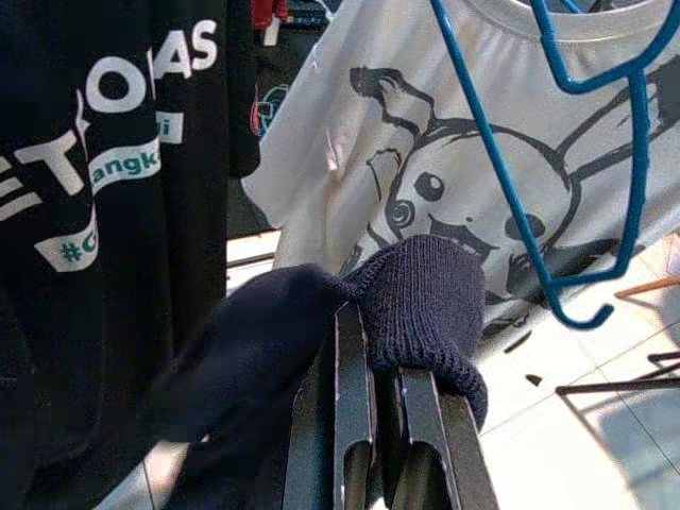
The Euclidean distance from the surface at 48,38 to the surface at 324,209 measures 40.3 cm.
As for the surface at 321,461 and the surface at 48,38, the farther away is the surface at 48,38.
For the surface at 571,406 versus the surface at 378,192, closer to the camera is the surface at 378,192.
The 3D distance between the surface at 73,36 and the surface at 571,406 comes to 127.5 cm.
The distance between the lens and the surface at 73,36 is 21.6 cm.
Between the surface at 530,393 and the surface at 324,209, the object deeper in the scene is the surface at 530,393.
A straight line from the surface at 321,461 to the surface at 378,192 would be 47.2 cm long.
